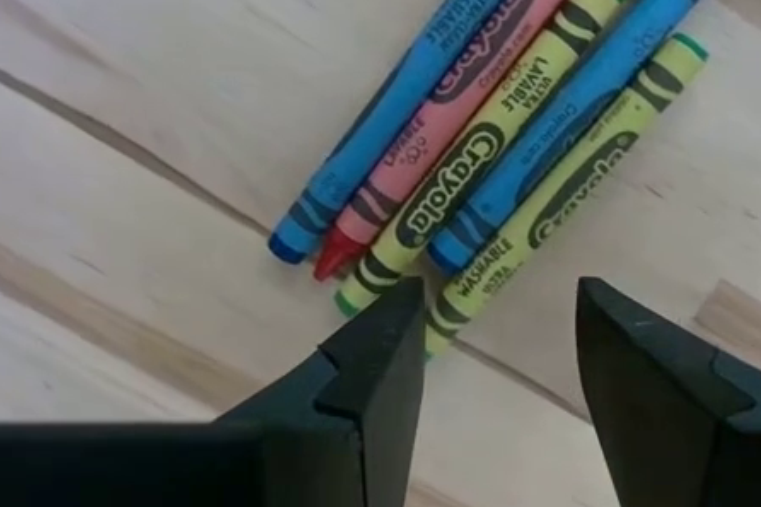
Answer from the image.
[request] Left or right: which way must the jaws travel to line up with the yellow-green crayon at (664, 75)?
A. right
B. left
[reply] A
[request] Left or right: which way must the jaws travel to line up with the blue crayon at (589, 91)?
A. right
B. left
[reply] A
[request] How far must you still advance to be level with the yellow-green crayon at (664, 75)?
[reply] 0.009 m
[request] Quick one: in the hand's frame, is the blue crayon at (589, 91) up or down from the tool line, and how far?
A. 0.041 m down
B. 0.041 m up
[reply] B
